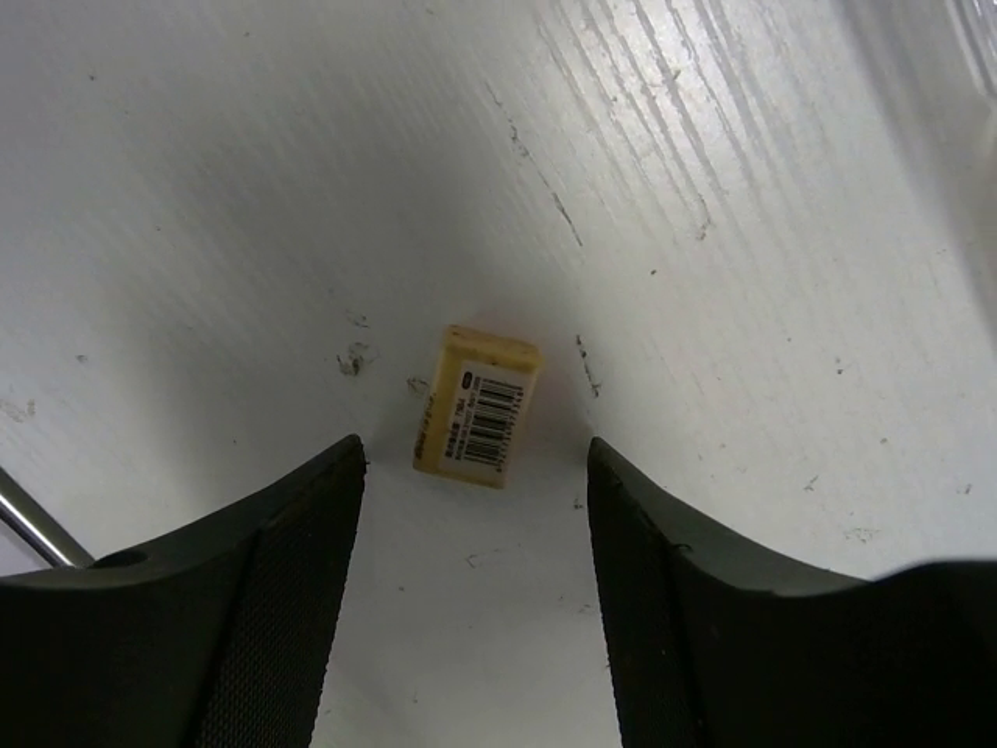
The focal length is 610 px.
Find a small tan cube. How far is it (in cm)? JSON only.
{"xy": [479, 398], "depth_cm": 13.2}
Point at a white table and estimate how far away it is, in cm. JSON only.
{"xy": [701, 156], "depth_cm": 12.5}
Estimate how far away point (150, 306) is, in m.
0.140
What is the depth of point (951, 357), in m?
0.139
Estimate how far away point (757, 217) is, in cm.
12.9
